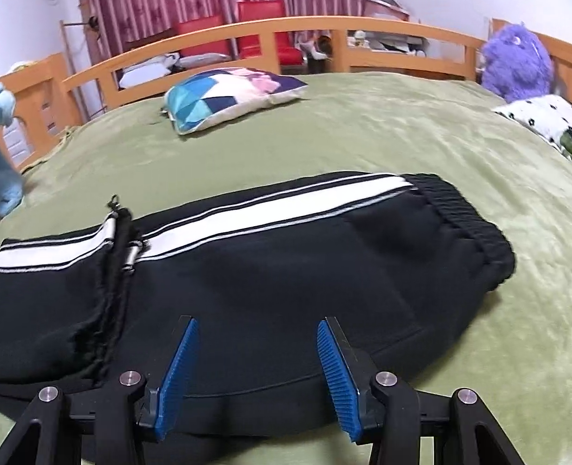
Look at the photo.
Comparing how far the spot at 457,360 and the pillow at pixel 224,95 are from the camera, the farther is the pillow at pixel 224,95.
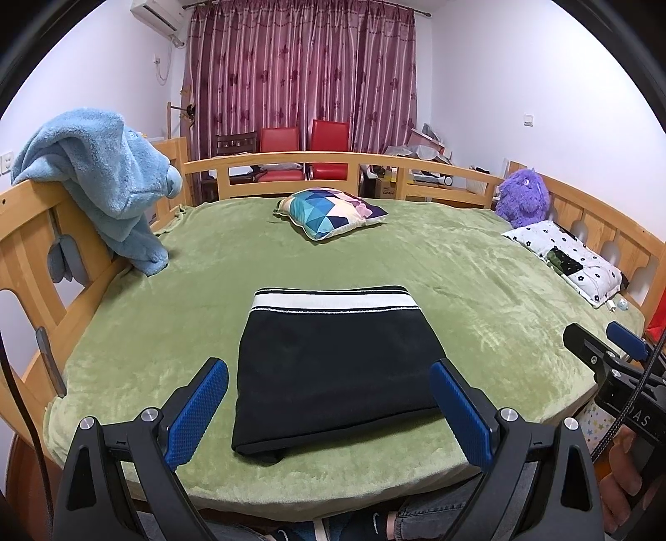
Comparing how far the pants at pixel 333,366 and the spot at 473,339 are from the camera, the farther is the spot at 473,339.
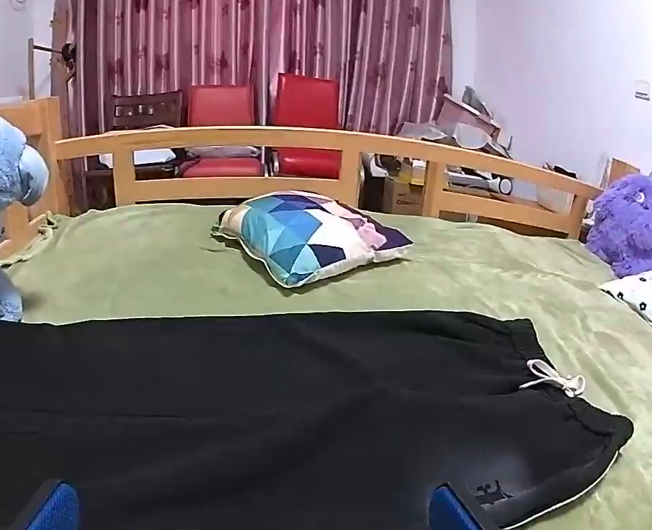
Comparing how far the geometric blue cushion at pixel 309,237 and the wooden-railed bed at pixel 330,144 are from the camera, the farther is the wooden-railed bed.
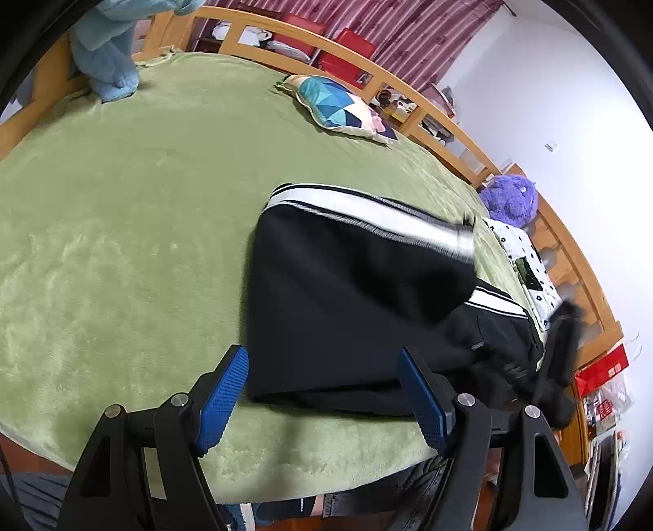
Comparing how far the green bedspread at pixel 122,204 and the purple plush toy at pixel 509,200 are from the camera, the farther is the purple plush toy.
